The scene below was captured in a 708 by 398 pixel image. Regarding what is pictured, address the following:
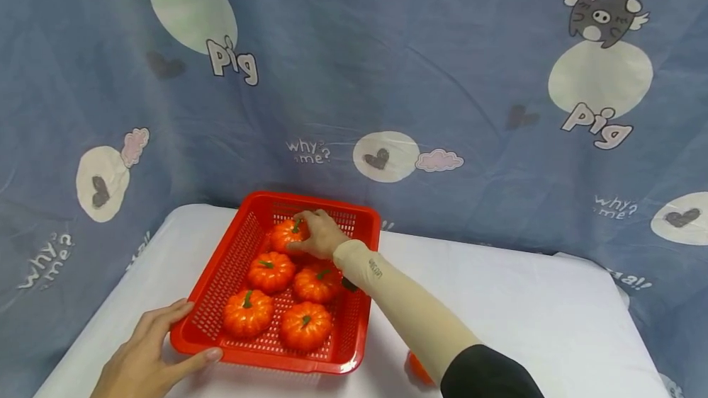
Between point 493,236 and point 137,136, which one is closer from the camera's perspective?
point 137,136

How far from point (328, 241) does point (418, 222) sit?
298 millimetres

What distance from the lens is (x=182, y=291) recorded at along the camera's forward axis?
0.635 meters

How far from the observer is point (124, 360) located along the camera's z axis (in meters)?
0.403

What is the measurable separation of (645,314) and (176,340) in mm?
907

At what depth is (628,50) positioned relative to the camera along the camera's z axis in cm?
44.6

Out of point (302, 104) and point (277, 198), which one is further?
point (277, 198)

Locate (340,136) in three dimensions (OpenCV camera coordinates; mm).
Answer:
(-25, -127, 631)

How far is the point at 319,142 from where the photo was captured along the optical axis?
0.641 metres

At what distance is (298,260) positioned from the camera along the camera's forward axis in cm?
64.5

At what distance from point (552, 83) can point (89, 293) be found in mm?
816

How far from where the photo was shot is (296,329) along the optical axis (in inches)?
20.88

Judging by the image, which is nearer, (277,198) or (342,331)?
(342,331)

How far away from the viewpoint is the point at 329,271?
2.008ft

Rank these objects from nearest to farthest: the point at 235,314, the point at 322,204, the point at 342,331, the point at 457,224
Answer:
1. the point at 235,314
2. the point at 342,331
3. the point at 322,204
4. the point at 457,224

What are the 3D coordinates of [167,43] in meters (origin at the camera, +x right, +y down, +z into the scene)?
(-0.295, -0.273, 0.571)

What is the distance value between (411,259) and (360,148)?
0.331m

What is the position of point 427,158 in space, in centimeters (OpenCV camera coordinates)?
(14.1, -8.6, 65.4)

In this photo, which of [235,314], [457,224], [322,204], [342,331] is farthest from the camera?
[457,224]

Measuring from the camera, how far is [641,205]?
23.87 inches

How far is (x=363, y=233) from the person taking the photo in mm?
678

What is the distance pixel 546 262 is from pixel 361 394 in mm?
513

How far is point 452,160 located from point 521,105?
0.155m
